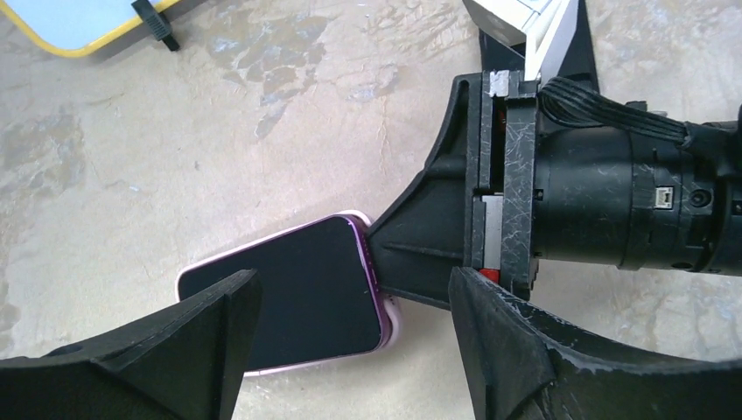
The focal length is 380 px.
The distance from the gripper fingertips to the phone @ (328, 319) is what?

It measures 5.7 centimeters.

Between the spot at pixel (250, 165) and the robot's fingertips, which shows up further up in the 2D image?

The spot at pixel (250, 165) is further up in the 2D image.

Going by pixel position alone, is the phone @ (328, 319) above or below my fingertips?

The phone @ (328, 319) appears below the fingertips in the image.

